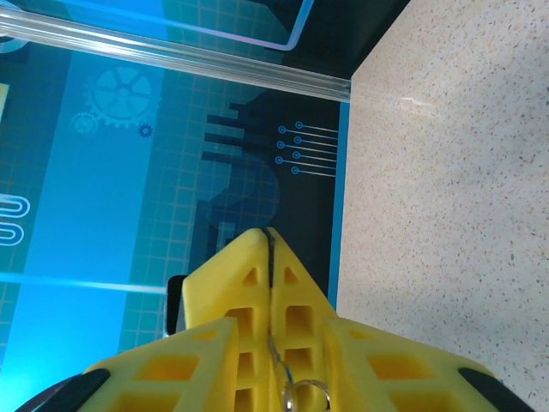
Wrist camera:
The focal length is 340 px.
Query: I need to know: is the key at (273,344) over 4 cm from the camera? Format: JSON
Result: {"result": true}
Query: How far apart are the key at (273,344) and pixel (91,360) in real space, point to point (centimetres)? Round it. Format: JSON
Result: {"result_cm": 67}
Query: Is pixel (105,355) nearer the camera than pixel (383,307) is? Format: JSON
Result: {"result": false}
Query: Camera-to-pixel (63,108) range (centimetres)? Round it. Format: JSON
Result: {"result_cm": 69}
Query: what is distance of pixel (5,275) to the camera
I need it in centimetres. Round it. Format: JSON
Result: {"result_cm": 62}
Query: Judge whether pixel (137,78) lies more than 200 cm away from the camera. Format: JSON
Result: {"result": false}
